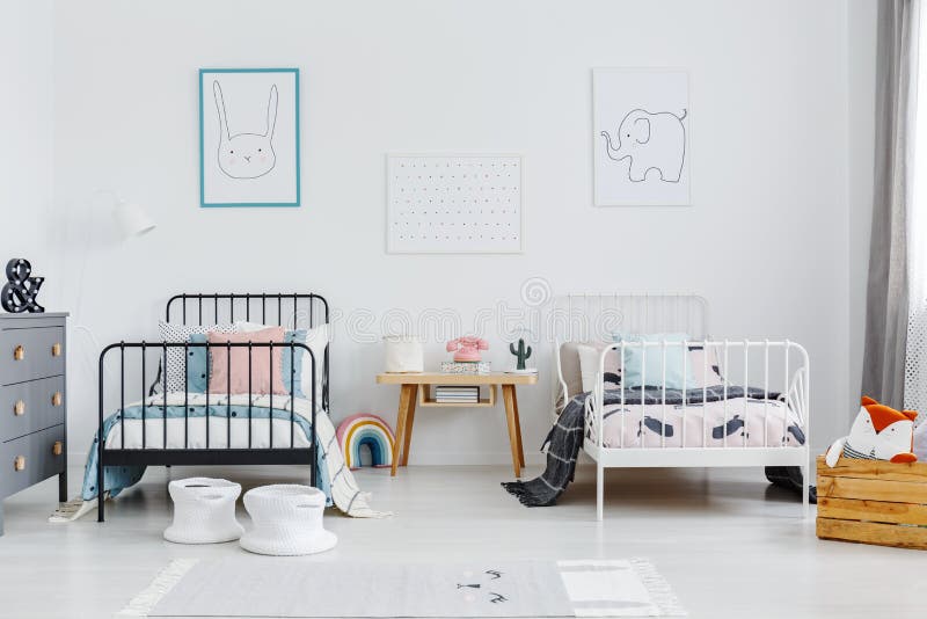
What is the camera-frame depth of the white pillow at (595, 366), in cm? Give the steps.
Opposite edges: (588, 344), (588, 391)
Real size across the view ~ 23.4 cm
Apparent size = 391 - 344 = 47 px
Focal length ~ 910 px
Depth = focal length * real size / apparent size = 910 * 23.4 / 47 = 453.1 cm
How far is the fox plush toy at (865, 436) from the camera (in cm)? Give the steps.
Opposite edges: (824, 456), (917, 457)
Real size across the view ~ 32.6 cm
Apparent size = sqrt((917 - 824)**2 + (457 - 456)**2) = 93 px
Depth = focal length * real size / apparent size = 910 * 32.6 / 93 = 319.0 cm
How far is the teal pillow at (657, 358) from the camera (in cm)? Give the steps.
Opposite edges: (620, 361), (687, 361)
Real size across the view ~ 31.6 cm
Apparent size = 687 - 620 = 67 px
Depth = focal length * real size / apparent size = 910 * 31.6 / 67 = 429.2 cm
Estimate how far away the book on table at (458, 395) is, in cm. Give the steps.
Opposite edges: (432, 394), (480, 394)
Real size across the view ~ 24.5 cm
Apparent size = 480 - 432 = 48 px
Depth = focal length * real size / apparent size = 910 * 24.5 / 48 = 464.5 cm
